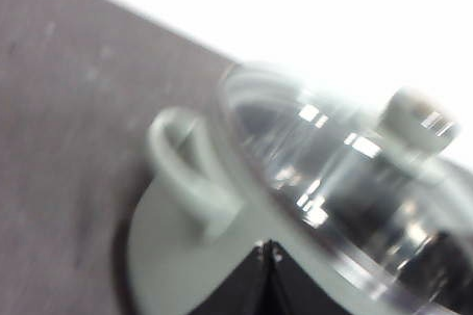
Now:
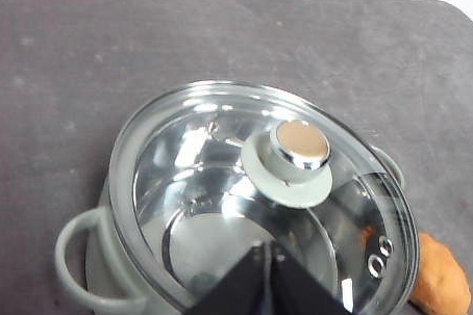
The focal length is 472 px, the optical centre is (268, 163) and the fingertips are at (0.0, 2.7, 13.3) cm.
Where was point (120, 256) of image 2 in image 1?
[219, 153]
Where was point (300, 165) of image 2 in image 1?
[427, 126]
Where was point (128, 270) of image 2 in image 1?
[229, 166]
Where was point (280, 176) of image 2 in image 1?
[405, 134]
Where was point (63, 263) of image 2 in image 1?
[157, 142]
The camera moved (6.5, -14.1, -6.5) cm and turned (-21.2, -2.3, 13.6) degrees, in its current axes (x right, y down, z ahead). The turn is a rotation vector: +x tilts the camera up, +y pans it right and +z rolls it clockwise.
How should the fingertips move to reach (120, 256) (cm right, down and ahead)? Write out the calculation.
Match in image 1: (219, 153)
Lens distortion: small
With the camera's turn undone = (219, 153) rotated by (21.2, 2.3, -13.6) degrees = (212, -19)
Shift in y = -19 - 256 = -275 px
Pixels from centre = -19 - 163 = -182 px
Depth = (focal length * move down - pixels from centre * move ahead) / shift = (472 * (-14.1) - (-182) * (-6.5)) / (-275) = (-6655.2 - 1183) / (-275) = -7838.2 / (-275) = 28.5 cm
Right of the camera = (x - centre x) * depth / focal length = (120 - 268) * 28.5 / 472 = -8.9 cm
Down from the camera = (y - centre y) * depth / focal length = (256 - 163) * 28.5 / 472 = 5.6 cm
Offset = (right, down, depth) - fingertips = (-8.9, 5.6, 28.5) - (0.0, 2.7, 13.3) = (-8.9, 2.9, 15.2) cm
Is that point where the fingertips would close? no
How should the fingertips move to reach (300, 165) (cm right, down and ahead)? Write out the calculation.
Match in image 1: (427, 126)
Lens distortion: small
With the camera's turn undone = (427, 126) rotated by (21.2, 2.3, -13.6) degrees = (432, -111)
Shift in y = -111 - 165 = -276 px
Pixels from centre = -111 - 163 = -274 px
Depth = (focal length * move down - pixels from centre * move ahead) / shift = (472 * (-14.1) - (-274) * (-6.5)) / (-276) = (-6655.2 - 1781) / (-276) = -8436.2 / (-276) = 30.6 cm
Right of the camera = (x - centre x) * depth / focal length = (300 - 268) * 30.6 / 472 = 2.1 cm
Down from the camera = (y - centre y) * depth / focal length = (165 - 163) * 30.6 / 472 = 0.1 cm
Offset = (right, down, depth) - fingertips = (2.1, 0.1, 30.6) - (0.0, 2.7, 13.3) = (2.1, -2.6, 17.3) cm
Is that point where the fingertips would close? no
